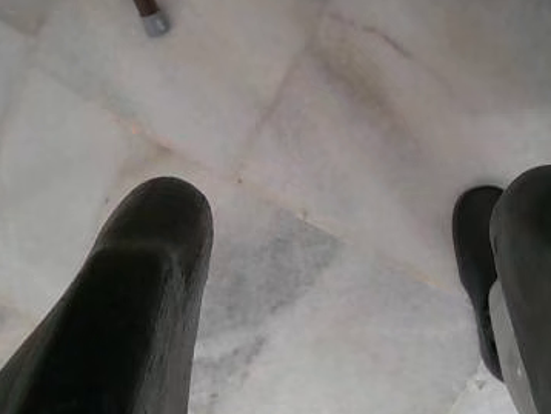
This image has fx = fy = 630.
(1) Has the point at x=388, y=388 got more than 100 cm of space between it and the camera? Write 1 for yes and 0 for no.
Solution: 0
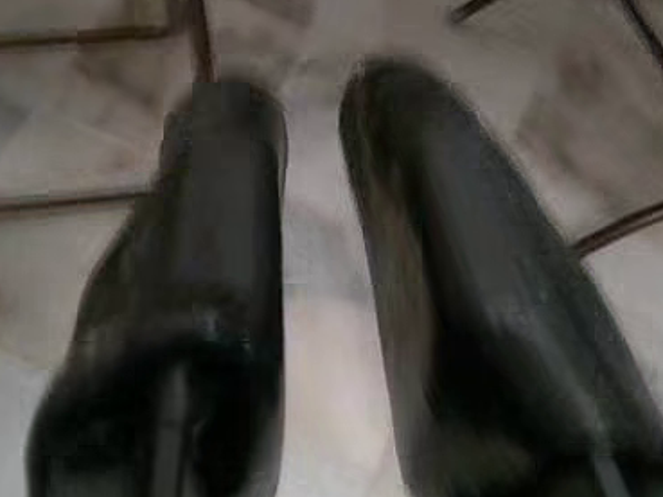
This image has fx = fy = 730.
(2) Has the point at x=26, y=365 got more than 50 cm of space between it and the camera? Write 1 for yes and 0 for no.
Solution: 1
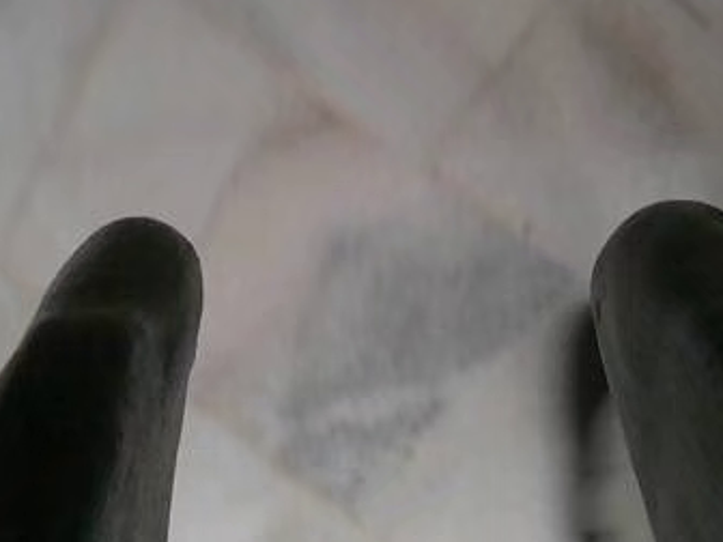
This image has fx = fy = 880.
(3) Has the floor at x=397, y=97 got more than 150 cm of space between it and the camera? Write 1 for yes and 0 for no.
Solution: 0
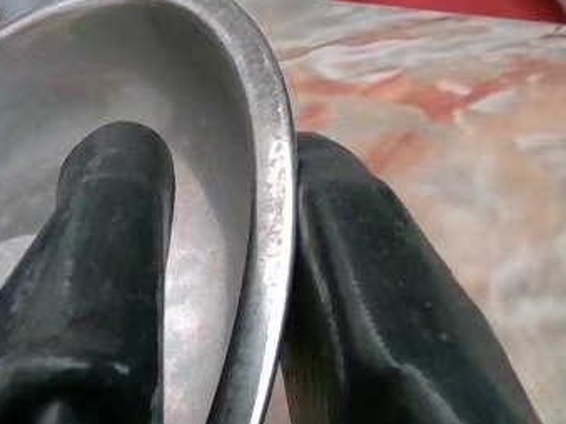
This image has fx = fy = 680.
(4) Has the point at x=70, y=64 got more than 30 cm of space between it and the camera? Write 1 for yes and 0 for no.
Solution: 0
